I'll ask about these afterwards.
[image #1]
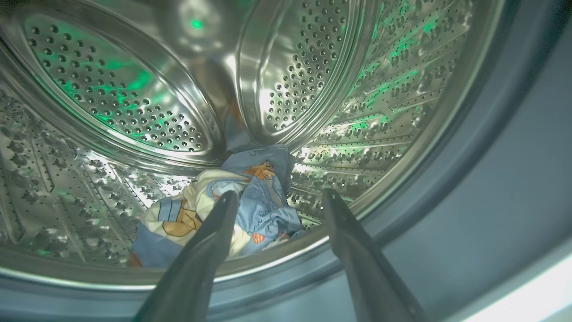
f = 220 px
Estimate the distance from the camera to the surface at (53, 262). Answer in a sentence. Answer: The z-distance from the camera to the surface at (53, 262) is 0.135 m.
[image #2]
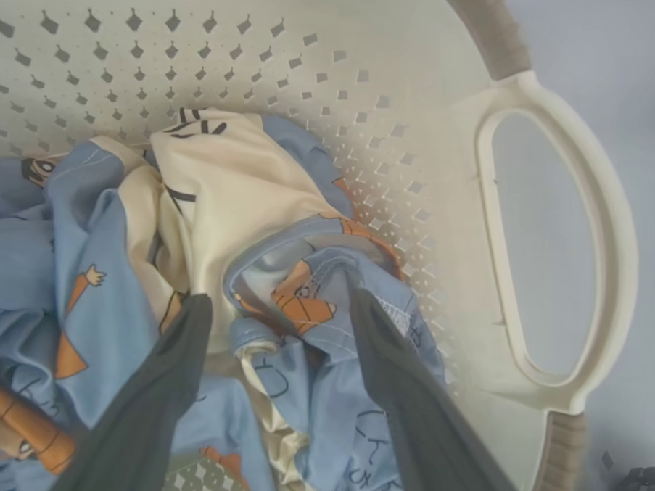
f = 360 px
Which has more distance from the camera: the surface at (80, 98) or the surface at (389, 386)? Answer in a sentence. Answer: Of the surface at (389, 386) and the surface at (80, 98), the more distant from the viewpoint is the surface at (80, 98).
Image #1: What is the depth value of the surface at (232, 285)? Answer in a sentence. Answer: The camera is separated from the surface at (232, 285) by 0.175 m.
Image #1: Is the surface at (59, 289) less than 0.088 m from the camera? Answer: no
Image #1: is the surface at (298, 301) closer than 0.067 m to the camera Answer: no
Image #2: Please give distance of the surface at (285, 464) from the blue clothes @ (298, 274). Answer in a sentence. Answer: The segment joining the surface at (285, 464) and the blue clothes @ (298, 274) has a length of 0.077 m.
